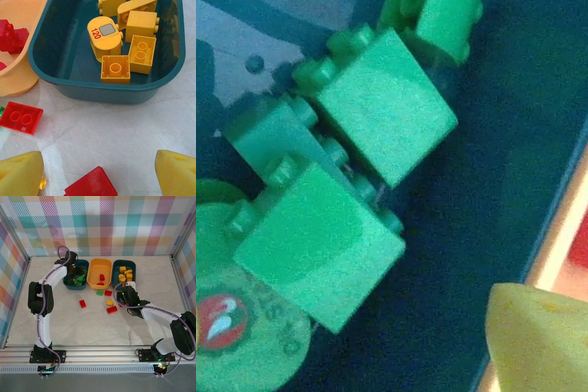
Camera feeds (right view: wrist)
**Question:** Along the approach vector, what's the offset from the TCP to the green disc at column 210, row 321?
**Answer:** 24 millimetres ahead.

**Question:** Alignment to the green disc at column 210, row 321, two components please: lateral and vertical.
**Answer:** Slide 36 millimetres to the left and 30 millimetres down.

